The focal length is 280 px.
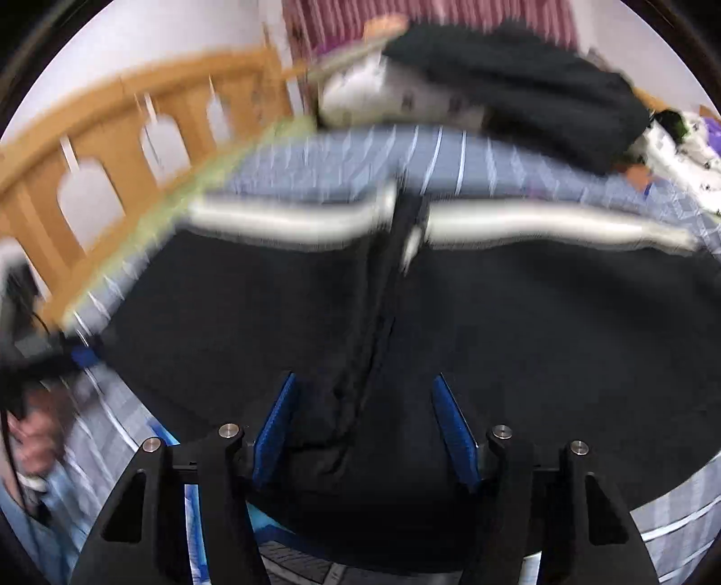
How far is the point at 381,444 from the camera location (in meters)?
0.106

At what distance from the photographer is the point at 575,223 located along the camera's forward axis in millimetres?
178

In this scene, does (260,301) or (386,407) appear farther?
(260,301)

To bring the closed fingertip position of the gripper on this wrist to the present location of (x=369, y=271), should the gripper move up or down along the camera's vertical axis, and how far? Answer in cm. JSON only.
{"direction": "up", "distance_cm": 5.8}

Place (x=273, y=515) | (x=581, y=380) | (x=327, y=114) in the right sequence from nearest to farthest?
(x=273, y=515), (x=581, y=380), (x=327, y=114)

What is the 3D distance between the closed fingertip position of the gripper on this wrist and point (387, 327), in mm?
31

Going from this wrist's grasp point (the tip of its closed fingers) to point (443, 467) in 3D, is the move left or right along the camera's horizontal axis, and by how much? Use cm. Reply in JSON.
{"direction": "right", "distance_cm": 3.0}

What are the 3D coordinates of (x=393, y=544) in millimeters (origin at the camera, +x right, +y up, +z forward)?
(11, -93, 78)

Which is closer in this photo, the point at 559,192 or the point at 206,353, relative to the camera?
the point at 206,353

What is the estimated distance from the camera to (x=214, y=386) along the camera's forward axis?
13.9 centimetres

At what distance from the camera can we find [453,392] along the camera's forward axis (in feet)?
0.318

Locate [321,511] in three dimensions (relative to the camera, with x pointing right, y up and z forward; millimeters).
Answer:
(-18, -83, 89)

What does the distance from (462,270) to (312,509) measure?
15.4 cm

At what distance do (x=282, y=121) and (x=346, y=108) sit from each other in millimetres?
547

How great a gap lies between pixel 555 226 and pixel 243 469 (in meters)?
0.247

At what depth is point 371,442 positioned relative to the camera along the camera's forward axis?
0.349 feet

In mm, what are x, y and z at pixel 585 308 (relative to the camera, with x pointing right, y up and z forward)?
(136, -1, 133)

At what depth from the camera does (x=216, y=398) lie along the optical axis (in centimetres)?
13.4

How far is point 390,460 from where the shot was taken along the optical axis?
0.101m

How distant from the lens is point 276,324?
0.162 metres

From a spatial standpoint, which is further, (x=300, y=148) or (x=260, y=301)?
(x=300, y=148)

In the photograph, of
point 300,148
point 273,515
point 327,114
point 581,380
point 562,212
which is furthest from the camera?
point 327,114

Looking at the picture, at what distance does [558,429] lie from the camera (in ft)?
0.318

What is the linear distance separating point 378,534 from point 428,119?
61.8cm

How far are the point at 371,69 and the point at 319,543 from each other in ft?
2.319

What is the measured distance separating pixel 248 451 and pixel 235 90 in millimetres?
1038

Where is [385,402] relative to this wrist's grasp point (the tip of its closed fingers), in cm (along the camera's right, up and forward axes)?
(0.8, -0.6, -1.1)
